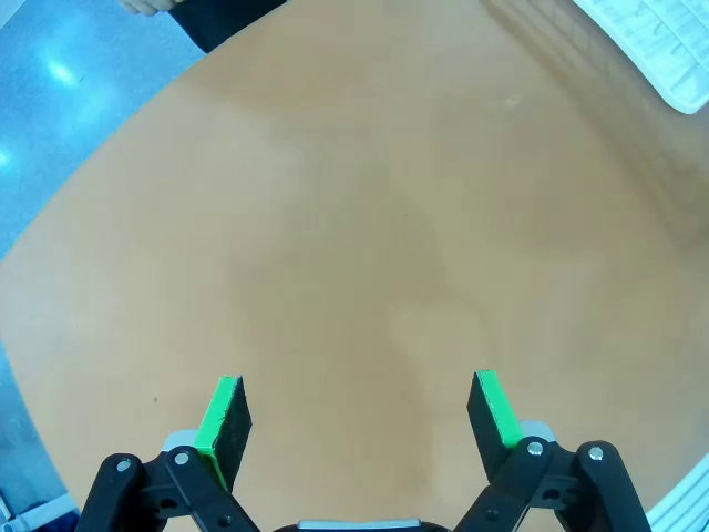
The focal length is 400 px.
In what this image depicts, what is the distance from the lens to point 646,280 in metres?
0.272

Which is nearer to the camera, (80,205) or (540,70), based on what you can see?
(540,70)

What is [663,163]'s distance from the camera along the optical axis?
0.280 metres

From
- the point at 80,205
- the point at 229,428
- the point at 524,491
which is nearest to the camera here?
the point at 524,491

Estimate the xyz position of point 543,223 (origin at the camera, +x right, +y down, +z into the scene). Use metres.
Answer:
(0.148, -0.038, 0.289)

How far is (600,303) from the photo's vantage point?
0.276 metres

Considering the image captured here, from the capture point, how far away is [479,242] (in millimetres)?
293

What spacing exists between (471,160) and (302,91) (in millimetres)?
156

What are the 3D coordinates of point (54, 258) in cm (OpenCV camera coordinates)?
(-31.4, -1.4, 34.0)

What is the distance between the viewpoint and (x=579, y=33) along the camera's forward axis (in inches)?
11.91

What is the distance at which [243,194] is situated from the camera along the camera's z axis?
12.57 inches

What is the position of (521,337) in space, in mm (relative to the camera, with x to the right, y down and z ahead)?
(125, 49, 281)

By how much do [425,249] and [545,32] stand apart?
24.9cm

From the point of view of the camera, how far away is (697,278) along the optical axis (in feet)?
0.869

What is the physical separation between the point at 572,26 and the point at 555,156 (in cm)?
15.9

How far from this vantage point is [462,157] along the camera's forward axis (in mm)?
302

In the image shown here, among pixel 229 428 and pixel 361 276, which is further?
pixel 361 276

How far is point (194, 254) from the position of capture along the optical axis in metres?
0.318

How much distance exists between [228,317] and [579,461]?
0.907 feet

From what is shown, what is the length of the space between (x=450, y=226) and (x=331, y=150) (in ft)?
0.370

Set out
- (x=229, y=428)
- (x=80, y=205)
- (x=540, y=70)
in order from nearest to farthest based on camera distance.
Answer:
(x=229, y=428) → (x=540, y=70) → (x=80, y=205)

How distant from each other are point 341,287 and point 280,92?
0.181m
